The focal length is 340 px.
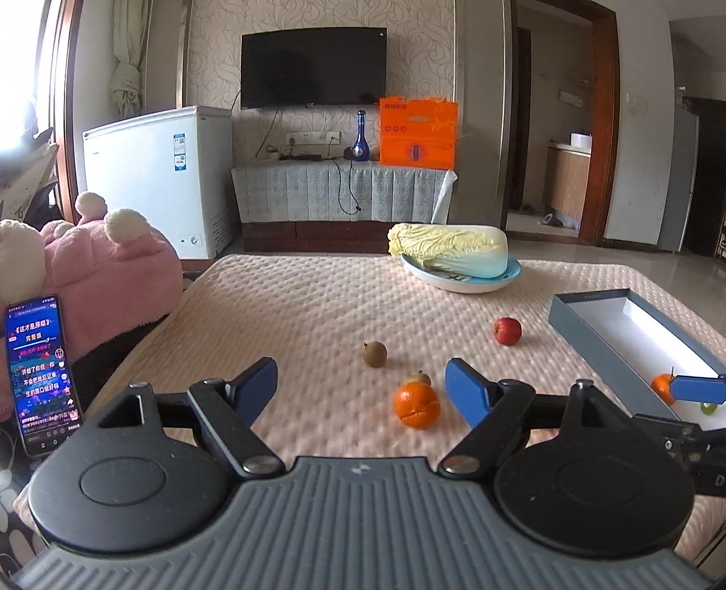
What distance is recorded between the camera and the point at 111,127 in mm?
1326

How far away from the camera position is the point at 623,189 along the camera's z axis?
212.9cm

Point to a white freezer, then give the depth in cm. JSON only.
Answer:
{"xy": [159, 177], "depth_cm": 149.1}

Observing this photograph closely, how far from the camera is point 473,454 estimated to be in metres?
0.062

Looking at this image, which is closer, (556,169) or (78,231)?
(78,231)

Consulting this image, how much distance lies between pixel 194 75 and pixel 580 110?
3.827 metres

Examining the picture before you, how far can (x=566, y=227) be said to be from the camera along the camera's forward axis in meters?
2.856

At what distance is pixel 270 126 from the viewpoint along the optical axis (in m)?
2.000

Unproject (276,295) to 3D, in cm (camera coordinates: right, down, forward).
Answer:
(-12.4, 1.5, 47.7)

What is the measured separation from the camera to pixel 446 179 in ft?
5.626

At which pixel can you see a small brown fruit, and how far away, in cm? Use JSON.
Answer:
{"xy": [374, 353], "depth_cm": 33.9}

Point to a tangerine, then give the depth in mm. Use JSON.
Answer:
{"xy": [416, 405], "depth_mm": 256}

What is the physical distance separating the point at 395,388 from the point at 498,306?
0.774 ft

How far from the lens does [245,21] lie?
65.32 inches

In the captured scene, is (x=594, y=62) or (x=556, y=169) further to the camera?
(x=556, y=169)

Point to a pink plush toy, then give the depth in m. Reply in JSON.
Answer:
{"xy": [105, 276], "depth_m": 0.303}

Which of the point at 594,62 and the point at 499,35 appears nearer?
the point at 499,35

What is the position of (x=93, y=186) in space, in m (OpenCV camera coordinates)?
(-1.577, -0.576, 1.458)

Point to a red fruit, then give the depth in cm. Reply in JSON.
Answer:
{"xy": [507, 330], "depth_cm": 36.8}

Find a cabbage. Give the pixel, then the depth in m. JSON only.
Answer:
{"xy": [449, 249], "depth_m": 0.516}

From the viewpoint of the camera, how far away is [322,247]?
6.255ft

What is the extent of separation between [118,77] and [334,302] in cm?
247.6

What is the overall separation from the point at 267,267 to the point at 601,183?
277.6cm
